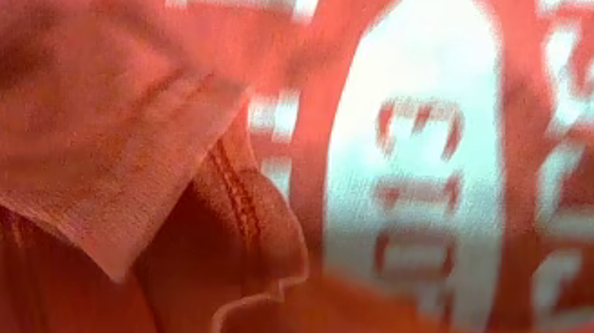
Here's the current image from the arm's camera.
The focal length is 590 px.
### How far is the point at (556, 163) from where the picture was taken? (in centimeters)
19.3 cm

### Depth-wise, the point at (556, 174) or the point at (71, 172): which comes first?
the point at (71, 172)

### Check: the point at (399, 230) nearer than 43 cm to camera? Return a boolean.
true

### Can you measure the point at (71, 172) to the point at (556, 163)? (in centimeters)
14.9 cm

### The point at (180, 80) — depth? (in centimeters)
16.3 cm

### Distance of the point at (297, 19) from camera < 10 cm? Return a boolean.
false

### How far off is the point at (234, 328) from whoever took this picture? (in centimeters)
15.4 cm

